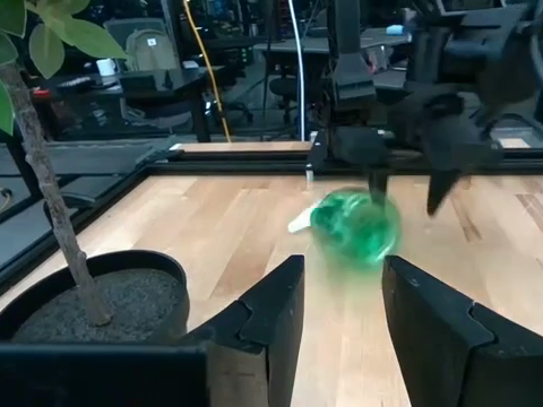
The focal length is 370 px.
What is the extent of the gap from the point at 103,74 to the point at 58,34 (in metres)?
2.599

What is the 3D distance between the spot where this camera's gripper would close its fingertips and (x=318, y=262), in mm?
323

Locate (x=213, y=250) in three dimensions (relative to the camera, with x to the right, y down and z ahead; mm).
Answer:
(-73, 60, 476)

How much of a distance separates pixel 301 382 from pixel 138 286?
15.0 centimetres

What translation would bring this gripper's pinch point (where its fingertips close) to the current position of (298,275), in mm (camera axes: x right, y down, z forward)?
(-15, -3, -19)

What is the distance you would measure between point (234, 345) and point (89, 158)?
3824 mm

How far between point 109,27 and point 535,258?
332.0cm

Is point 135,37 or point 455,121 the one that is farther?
point 135,37

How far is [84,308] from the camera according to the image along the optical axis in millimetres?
280

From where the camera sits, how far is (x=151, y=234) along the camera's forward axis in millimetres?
529

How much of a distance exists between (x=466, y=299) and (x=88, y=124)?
161.94 inches

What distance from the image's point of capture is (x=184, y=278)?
0.277 m

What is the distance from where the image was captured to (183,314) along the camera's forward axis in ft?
0.868

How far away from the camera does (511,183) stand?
539 millimetres

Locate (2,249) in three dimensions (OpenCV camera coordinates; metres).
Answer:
(-1.534, 0.265, 2.248)

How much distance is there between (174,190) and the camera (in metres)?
0.650

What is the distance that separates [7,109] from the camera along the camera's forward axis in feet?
0.564

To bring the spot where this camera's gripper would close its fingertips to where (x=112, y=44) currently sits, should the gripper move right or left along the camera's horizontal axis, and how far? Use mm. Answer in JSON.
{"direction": "left", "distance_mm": 117}

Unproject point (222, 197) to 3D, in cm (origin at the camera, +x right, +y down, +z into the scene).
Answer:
(-7.8, -1.0, 60.7)

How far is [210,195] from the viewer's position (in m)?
0.621

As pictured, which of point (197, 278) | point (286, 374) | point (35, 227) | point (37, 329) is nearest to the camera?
point (286, 374)

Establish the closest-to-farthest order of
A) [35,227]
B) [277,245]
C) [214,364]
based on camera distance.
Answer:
[214,364] < [277,245] < [35,227]

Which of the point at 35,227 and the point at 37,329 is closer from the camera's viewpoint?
the point at 37,329

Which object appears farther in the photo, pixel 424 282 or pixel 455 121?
pixel 455 121

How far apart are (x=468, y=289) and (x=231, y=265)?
26.4cm

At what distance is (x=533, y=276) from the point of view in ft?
1.171

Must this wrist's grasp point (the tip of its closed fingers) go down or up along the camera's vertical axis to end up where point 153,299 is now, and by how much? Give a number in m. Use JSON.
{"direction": "down", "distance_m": 0.050}
